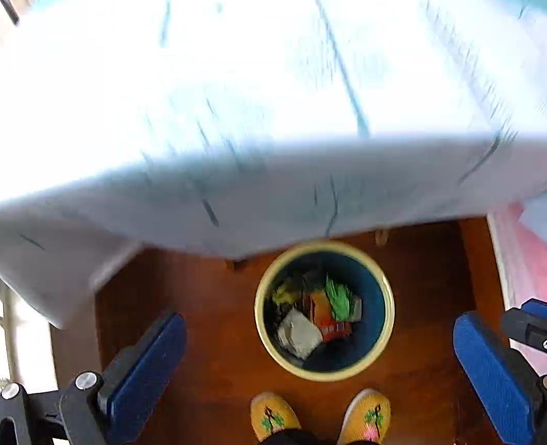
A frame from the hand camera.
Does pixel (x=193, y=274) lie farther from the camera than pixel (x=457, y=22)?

Yes.

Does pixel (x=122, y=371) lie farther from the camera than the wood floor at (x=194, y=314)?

No.

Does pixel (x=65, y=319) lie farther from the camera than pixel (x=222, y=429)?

No.

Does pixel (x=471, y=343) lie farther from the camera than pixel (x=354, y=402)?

No.

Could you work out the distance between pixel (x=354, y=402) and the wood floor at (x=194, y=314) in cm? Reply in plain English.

Looks like 45 centimeters.

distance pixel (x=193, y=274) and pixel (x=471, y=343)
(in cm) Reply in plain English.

That's roughly 74 centimeters.

